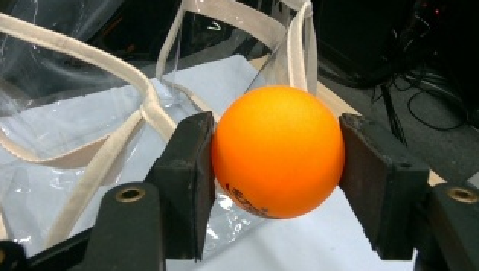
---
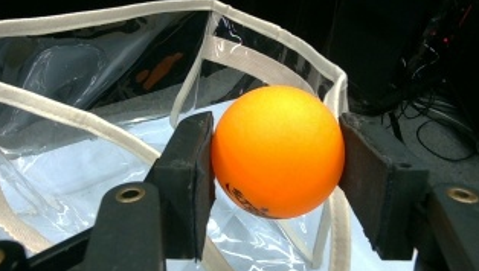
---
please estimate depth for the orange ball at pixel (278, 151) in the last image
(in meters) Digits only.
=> 0.073
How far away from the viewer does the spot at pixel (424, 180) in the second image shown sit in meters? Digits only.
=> 0.066
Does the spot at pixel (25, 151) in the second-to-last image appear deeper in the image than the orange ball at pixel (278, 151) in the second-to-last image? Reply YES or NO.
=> YES
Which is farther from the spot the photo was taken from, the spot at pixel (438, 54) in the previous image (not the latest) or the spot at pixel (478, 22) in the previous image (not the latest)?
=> spot at pixel (438, 54) in the previous image (not the latest)
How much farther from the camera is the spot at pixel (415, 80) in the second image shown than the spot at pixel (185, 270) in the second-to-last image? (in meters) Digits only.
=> 1.381
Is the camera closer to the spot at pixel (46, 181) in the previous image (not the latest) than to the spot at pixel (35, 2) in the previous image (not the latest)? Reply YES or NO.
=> NO
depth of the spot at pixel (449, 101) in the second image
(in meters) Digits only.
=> 1.731
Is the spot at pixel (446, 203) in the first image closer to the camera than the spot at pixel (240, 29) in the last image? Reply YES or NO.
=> YES
